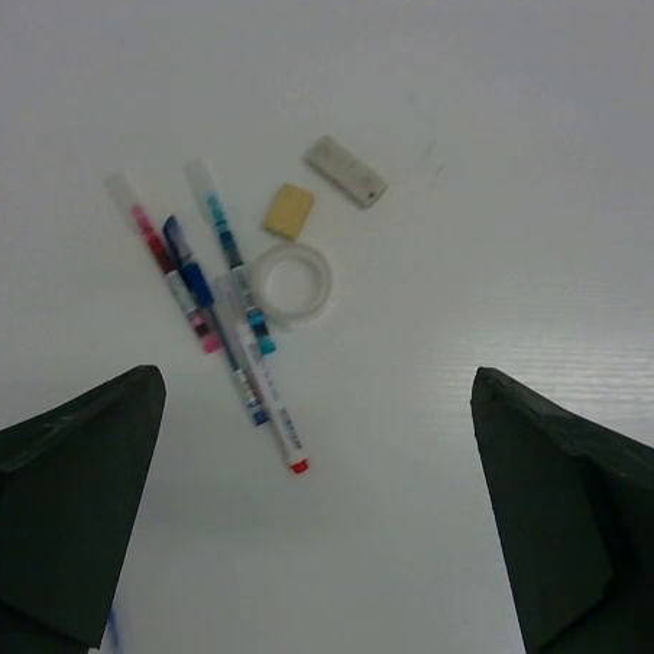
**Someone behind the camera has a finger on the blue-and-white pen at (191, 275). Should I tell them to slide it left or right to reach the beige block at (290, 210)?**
Right

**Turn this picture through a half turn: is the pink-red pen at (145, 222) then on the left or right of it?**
Right

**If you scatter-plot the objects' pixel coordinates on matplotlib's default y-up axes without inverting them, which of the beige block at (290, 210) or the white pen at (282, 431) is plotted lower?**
The beige block

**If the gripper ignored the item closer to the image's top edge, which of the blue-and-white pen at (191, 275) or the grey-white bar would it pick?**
The blue-and-white pen

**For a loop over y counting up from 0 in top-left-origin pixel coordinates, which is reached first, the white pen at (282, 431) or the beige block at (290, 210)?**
The beige block

